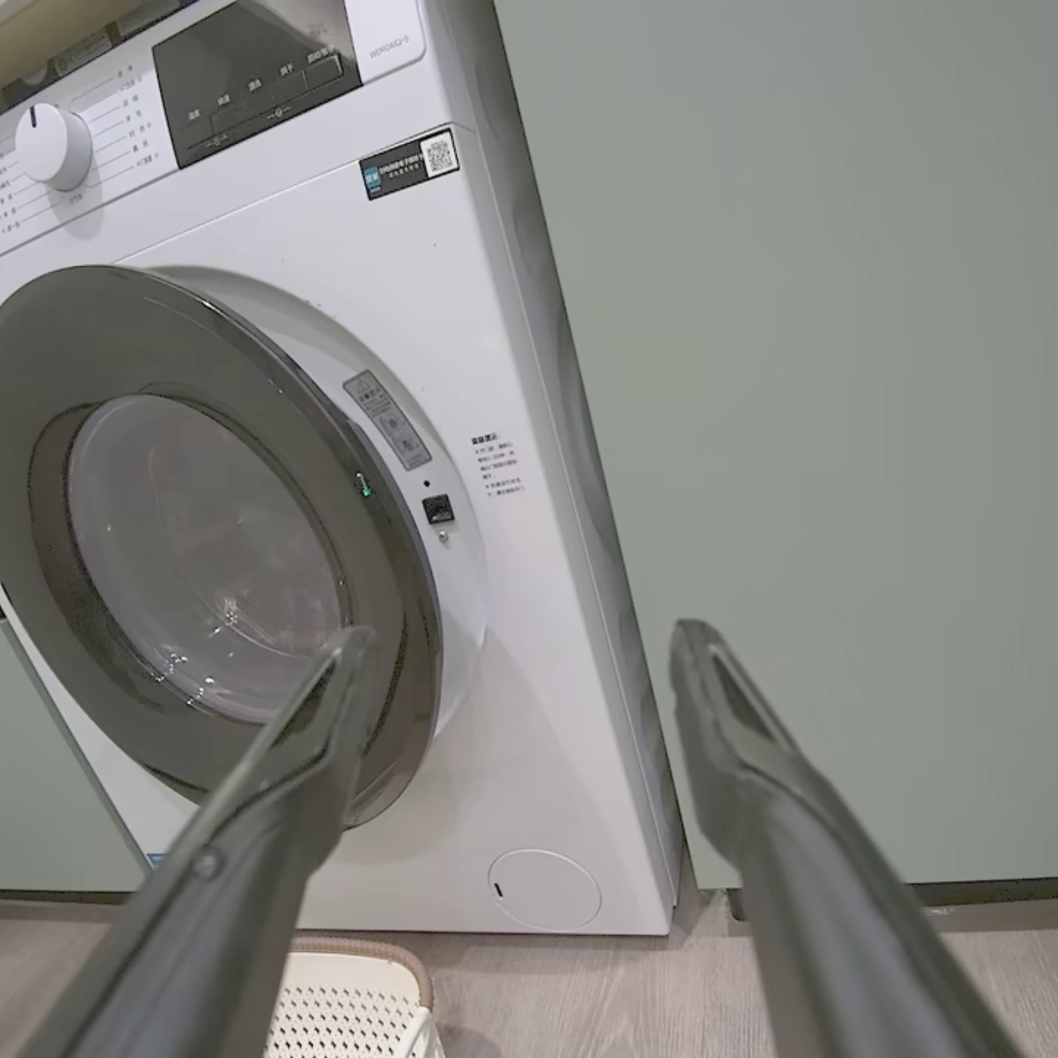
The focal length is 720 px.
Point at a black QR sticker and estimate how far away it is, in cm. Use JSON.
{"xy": [407, 159], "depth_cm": 46.7}
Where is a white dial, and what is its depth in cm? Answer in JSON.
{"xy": [52, 146], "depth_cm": 50.3}
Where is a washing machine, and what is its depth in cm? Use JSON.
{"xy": [550, 619], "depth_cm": 56.9}
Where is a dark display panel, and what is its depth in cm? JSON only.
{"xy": [247, 68], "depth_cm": 47.5}
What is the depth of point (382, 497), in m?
0.53
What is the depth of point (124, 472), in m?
0.64
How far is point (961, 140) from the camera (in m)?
0.40
